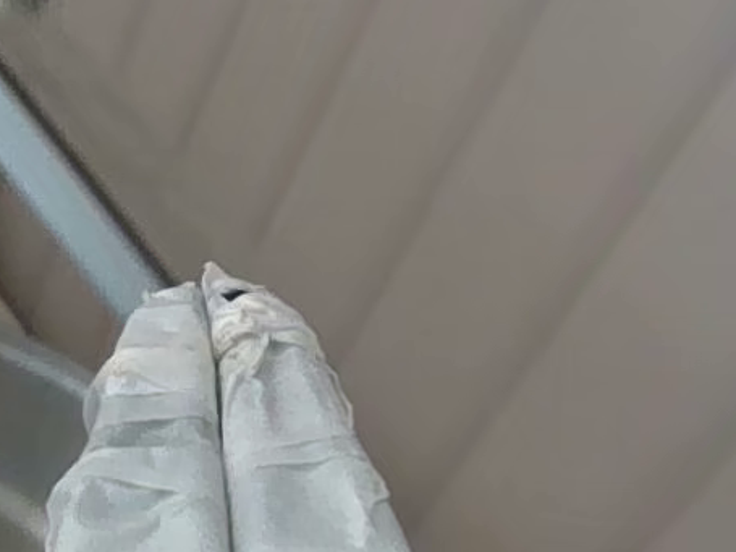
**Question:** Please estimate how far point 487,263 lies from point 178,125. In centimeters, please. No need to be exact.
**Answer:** about 20 cm

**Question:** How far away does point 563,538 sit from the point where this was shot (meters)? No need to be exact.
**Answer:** about 0.41 m

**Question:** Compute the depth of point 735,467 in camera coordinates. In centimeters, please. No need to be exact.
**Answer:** about 38 cm

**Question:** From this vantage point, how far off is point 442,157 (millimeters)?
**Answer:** about 450 mm

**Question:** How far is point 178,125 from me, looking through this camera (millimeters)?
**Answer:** about 555 mm

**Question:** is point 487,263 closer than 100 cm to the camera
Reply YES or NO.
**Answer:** YES

